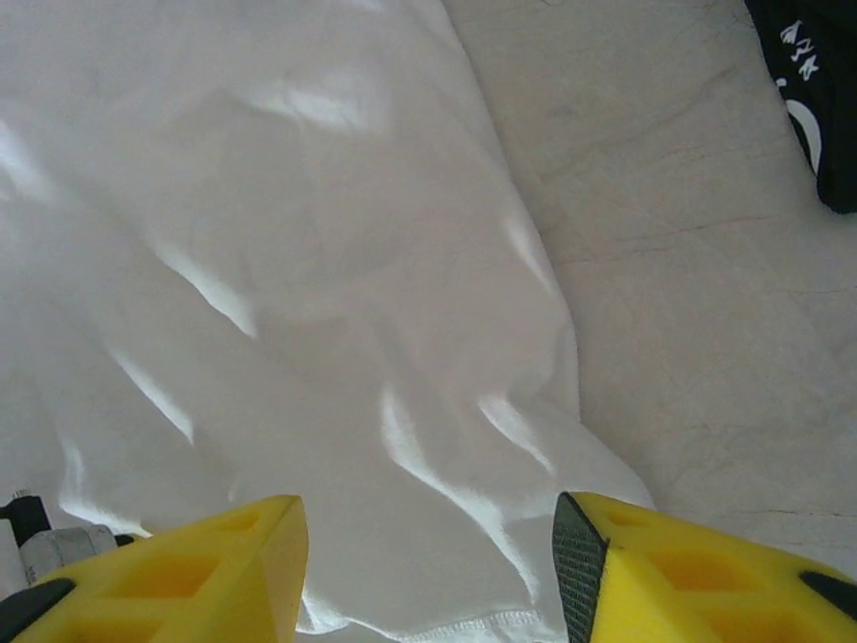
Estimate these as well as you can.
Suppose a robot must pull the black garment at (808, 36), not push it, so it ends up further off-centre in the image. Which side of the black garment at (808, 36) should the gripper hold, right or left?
right
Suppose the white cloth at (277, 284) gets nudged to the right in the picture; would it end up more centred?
yes
